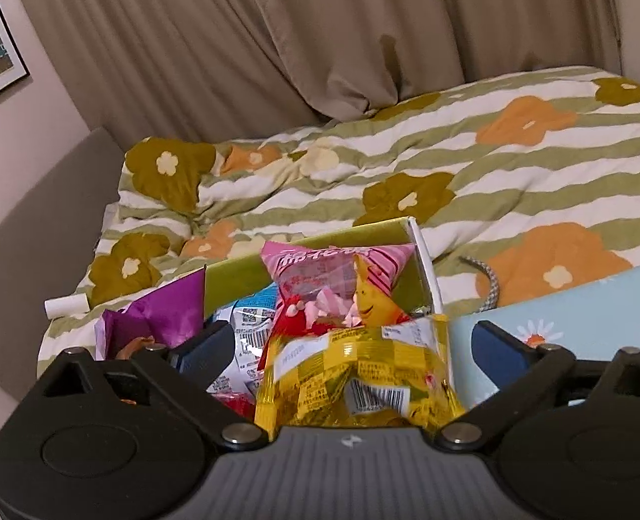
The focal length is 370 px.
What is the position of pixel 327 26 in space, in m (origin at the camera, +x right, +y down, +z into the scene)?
(0.010, -0.760, 1.057)

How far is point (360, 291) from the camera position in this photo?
212 mm

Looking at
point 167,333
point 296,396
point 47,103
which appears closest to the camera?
point 296,396

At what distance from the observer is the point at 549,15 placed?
36.05 inches

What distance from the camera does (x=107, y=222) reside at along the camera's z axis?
3.935ft

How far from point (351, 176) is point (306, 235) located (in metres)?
0.231

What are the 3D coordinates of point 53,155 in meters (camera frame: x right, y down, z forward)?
(-1.075, -0.391, 1.177)

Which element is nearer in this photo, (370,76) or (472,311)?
(472,311)

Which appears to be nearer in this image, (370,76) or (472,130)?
(472,130)

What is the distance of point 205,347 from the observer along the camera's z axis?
112mm

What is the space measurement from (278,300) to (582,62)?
146.9 centimetres

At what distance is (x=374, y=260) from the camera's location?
0.230 meters

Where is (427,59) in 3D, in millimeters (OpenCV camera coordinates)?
(359, -685, 1112)

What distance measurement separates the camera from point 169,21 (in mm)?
1090

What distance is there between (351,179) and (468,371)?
0.721 m

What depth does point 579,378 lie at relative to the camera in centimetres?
7.3

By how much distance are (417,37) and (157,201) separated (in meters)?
1.007

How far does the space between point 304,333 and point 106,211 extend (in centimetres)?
131.8

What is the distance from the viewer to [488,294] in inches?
21.73

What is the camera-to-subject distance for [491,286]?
21.97 inches

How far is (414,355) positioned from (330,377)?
40mm

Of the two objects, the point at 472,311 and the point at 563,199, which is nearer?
the point at 472,311

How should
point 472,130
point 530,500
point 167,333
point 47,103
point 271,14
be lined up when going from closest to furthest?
1. point 530,500
2. point 167,333
3. point 472,130
4. point 271,14
5. point 47,103
